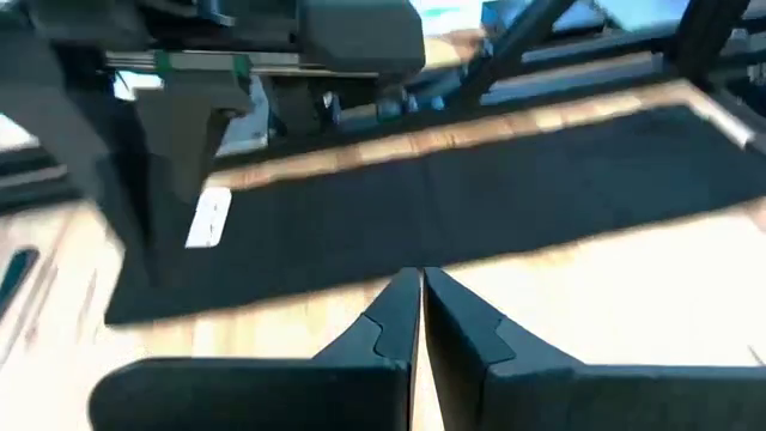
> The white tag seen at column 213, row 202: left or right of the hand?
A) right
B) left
B)
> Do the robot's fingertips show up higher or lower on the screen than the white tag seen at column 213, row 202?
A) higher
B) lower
B)
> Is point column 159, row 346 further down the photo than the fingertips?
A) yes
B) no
A)
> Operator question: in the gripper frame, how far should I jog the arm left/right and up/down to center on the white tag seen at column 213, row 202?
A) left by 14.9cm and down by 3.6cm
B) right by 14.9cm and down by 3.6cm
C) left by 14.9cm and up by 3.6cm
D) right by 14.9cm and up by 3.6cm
A)
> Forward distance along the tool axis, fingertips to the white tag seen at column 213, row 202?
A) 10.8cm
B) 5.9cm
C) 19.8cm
C)
